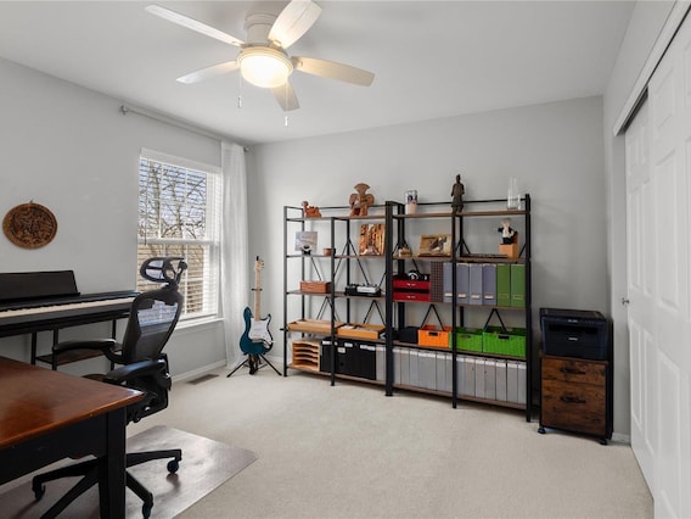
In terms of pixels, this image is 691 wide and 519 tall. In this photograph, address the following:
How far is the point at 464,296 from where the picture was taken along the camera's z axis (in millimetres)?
3170

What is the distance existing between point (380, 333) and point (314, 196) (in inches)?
69.1

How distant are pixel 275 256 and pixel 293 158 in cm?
119

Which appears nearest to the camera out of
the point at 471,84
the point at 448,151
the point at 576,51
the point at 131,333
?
the point at 131,333

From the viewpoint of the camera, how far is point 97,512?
6.20 feet

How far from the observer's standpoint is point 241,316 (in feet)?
14.3

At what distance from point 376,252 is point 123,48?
2.53 metres

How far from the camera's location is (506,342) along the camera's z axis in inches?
118

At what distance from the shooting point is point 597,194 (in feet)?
9.76

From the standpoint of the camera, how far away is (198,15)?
2.11 meters

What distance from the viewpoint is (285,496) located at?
1993 mm

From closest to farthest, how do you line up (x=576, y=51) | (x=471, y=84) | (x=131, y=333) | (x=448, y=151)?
(x=131, y=333)
(x=576, y=51)
(x=471, y=84)
(x=448, y=151)

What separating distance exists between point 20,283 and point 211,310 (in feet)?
5.97

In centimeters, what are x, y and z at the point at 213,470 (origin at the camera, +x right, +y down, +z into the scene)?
(-78, 126, 223)

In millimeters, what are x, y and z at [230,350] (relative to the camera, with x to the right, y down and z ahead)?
(-1308, 1039, 4272)

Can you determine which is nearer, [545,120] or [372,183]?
[545,120]

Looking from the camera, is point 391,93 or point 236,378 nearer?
point 391,93

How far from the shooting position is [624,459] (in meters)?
2.25

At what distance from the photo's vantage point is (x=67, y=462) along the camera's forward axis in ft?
7.86

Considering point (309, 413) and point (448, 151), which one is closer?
point (309, 413)

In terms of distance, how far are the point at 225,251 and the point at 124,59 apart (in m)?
2.12

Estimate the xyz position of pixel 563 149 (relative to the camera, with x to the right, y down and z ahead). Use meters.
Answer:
(1.89, -0.95, 3.10)

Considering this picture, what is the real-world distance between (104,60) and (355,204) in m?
2.29
